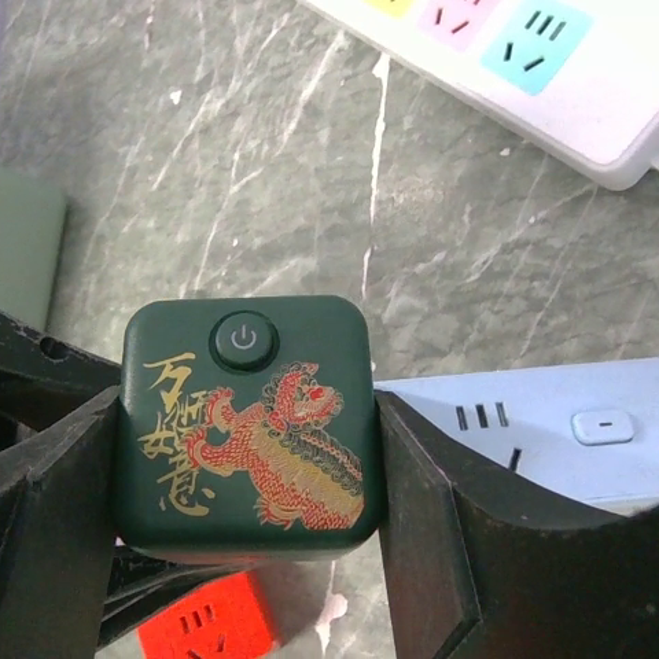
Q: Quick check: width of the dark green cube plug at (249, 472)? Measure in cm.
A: 5.5 cm
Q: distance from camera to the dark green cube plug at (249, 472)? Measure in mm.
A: 123 mm
